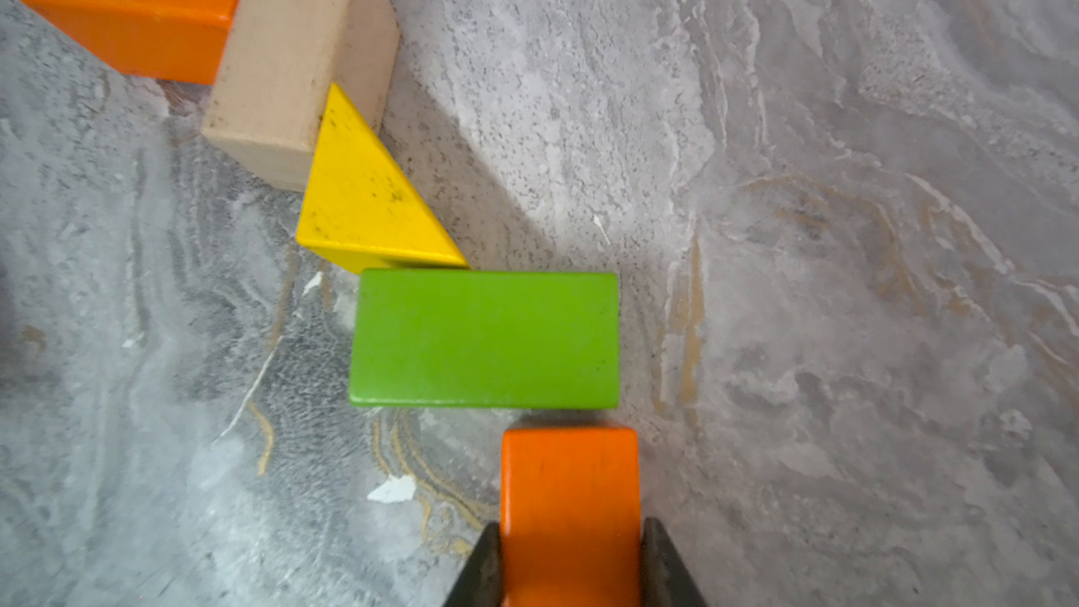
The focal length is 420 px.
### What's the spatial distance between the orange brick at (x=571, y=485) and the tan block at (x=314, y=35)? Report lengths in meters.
0.123 m

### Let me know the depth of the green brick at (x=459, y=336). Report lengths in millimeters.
96 mm

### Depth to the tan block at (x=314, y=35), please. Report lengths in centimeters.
11.0 cm

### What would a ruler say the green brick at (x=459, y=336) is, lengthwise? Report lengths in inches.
2.4 in

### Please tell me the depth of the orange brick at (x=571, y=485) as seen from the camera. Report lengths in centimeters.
8.7 cm

